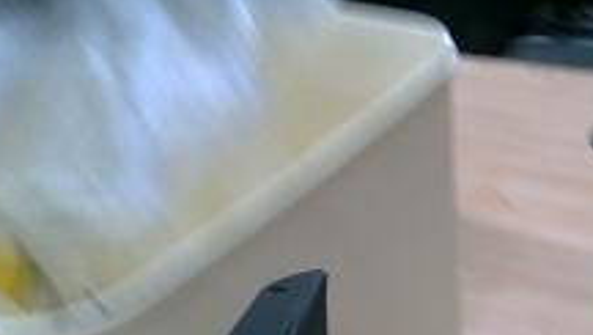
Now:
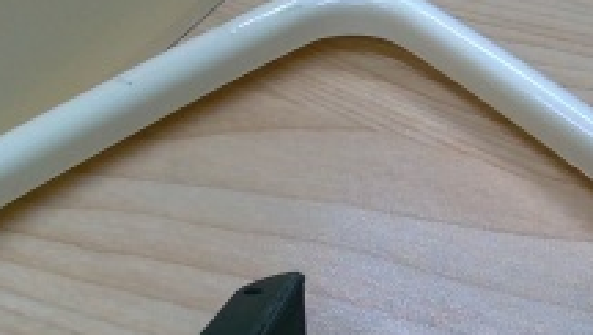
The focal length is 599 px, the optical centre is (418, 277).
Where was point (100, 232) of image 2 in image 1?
out of view
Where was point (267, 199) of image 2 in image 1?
out of view
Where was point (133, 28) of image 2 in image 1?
out of view
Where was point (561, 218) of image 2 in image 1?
out of view
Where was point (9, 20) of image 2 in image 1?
out of view
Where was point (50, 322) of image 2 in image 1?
out of view
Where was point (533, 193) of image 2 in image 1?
out of view
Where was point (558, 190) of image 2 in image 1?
out of view
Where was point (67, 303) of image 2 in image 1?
out of view
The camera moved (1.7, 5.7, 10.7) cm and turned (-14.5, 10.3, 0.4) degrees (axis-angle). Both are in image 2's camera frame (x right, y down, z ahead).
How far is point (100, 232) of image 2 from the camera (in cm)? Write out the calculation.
In image 1: out of view, so can't triangulate
Depth by eye ≈ 12.6 cm
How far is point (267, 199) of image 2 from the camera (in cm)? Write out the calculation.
In image 1: out of view, so can't triangulate
Depth by eye ≈ 13.0 cm
